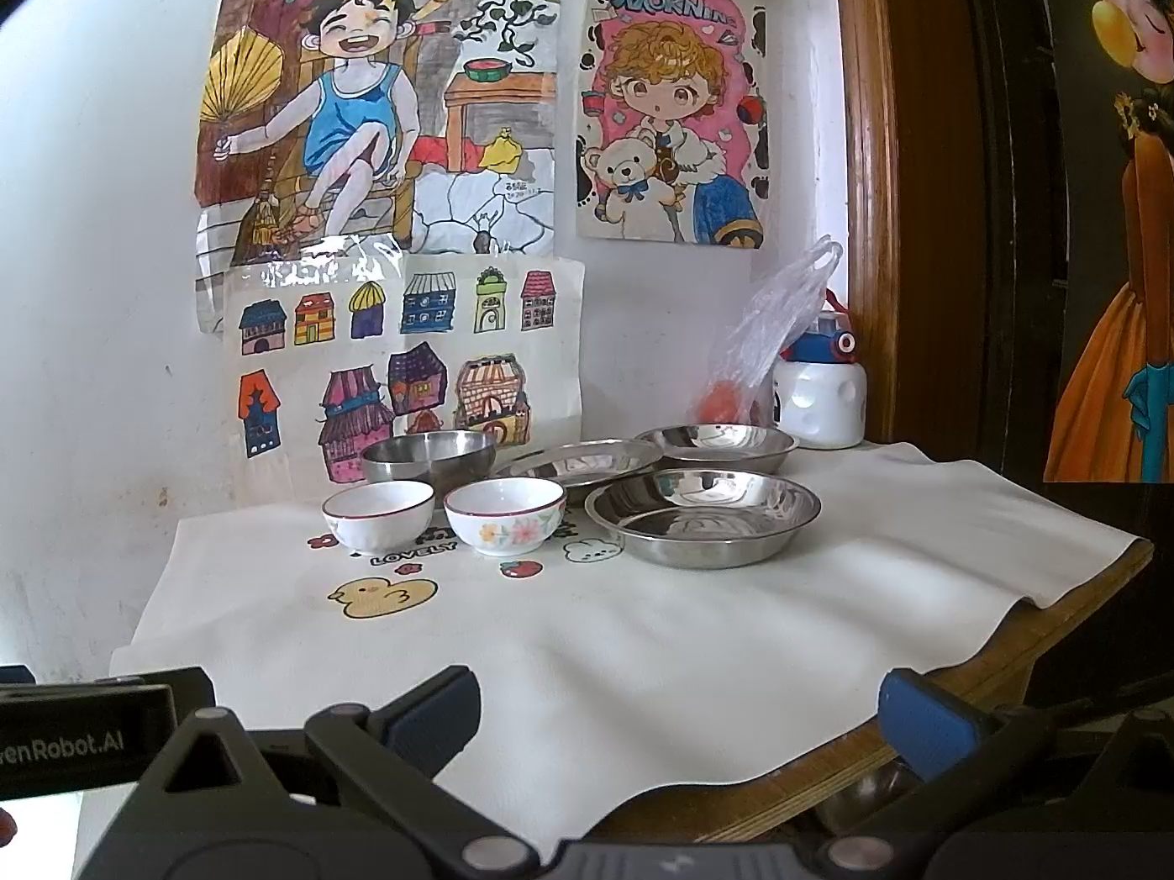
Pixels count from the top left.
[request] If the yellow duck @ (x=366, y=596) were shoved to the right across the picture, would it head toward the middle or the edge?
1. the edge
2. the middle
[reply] 2
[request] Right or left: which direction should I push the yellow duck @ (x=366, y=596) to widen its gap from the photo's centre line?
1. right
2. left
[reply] 2
